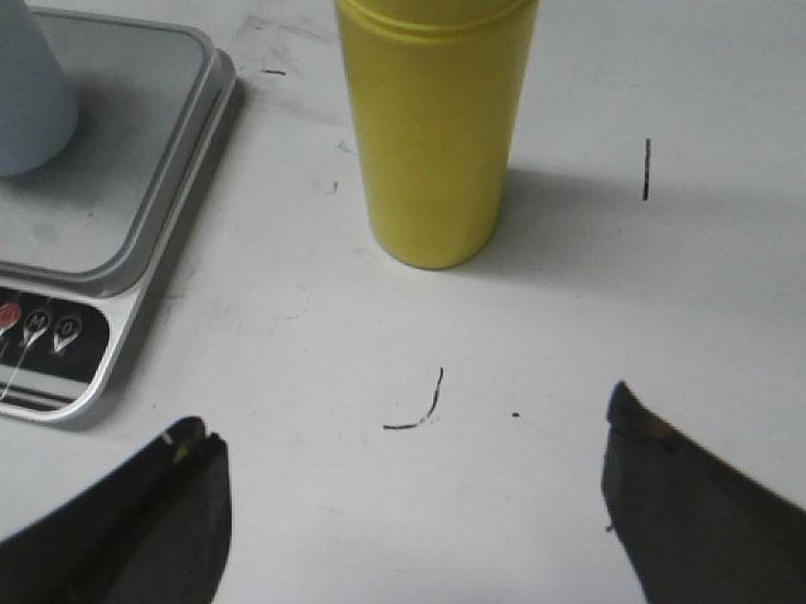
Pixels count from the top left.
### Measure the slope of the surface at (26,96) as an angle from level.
About 82 deg

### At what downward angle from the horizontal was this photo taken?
About 66 deg

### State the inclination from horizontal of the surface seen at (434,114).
About 89 deg

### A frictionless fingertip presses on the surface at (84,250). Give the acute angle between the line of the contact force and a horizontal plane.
About 88 deg

